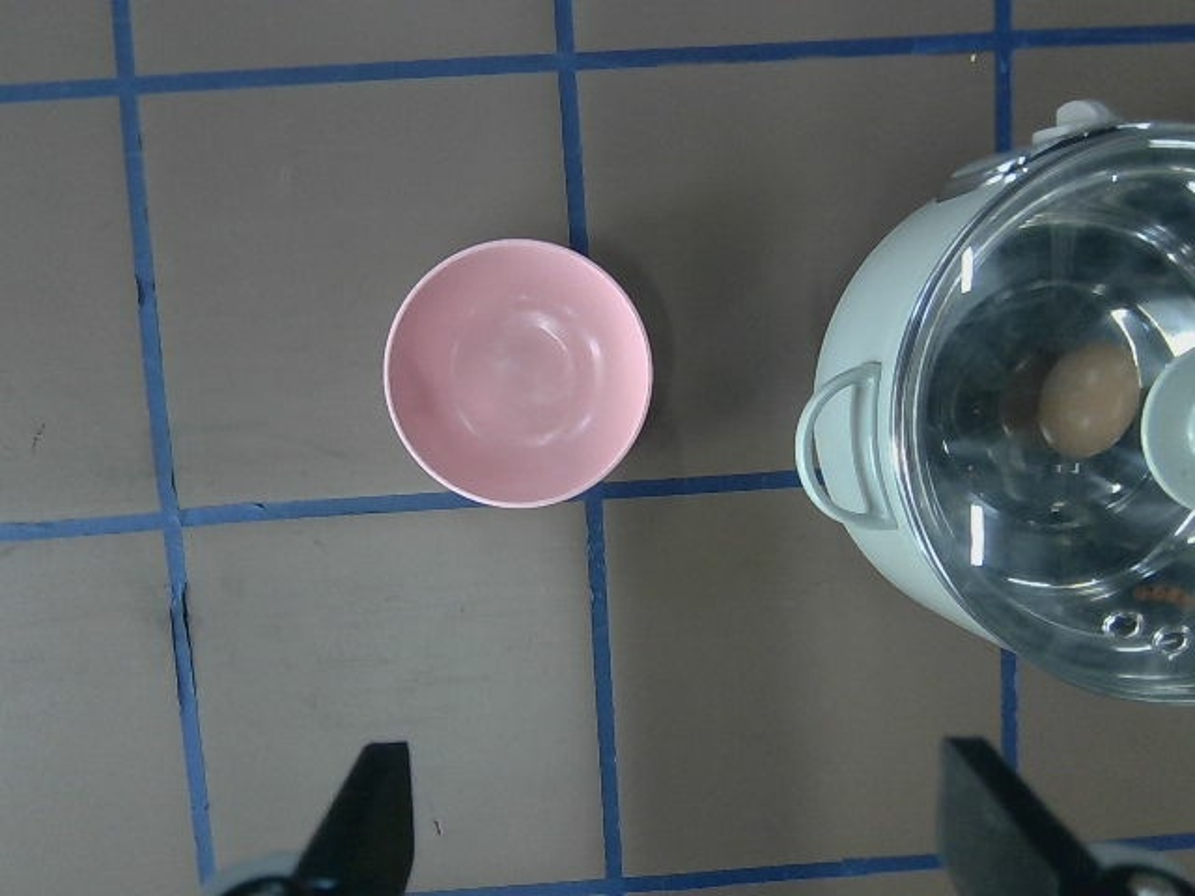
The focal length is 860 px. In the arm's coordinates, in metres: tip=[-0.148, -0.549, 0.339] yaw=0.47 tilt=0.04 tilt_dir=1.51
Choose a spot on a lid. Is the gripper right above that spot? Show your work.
Lid: pixel (1052, 331)
Where the gripper would land: (614, 507)
Gap right in the picture ~ 0.226 m
Gap up in the picture ~ 0.095 m
Picture right, in the arm's axes = (cos(yaw), sin(yaw)) = (cos(0.47), sin(0.47)) = (0.892, 0.453)
Picture up, in the arm's axes = (-sin(yaw), cos(yaw)) = (-0.453, 0.892)
Move = gap right * picture right + gap up * picture up = 0.226 * (0.892, 0.453) + 0.095 * (-0.453, 0.892) = (0.159, 0.187) m
Target = tip + move = (-0.148, -0.549) + (0.159, 0.187) = (0.011, -0.362) m
Distance to move = sqrt(0.159**2 + 0.187**2) = 0.245 m
Lined up (within 0.02 m)? 0.245 >= 0.02, so no
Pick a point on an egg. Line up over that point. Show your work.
Egg: pixel (1089, 400)
Where the gripper would land: (614, 507)
Gap right in the picture ~ 0.232 m
Gap up in the picture ~ 0.060 m
Picture right, in the arm's axes = (cos(yaw), sin(yaw)) = (cos(0.47), sin(0.47)) = (0.892, 0.453)
Picture up, in the arm's axes = (-sin(yaw), cos(yaw)) = (-0.453, 0.892)
Move = gap right * picture right + gap up * picture up = 0.232 * (0.892, 0.453) + 0.060 * (-0.453, 0.892) = (0.180, 0.159) m
Target = tip + move = (-0.148, -0.549) + (0.180, 0.159) = (0.032, -0.390) m
Distance to move = sqrt(0.180**2 + 0.159**2) = 0.240 m
Lined up before the move (within 0.02 m)? 0.240 >= 0.02, so no
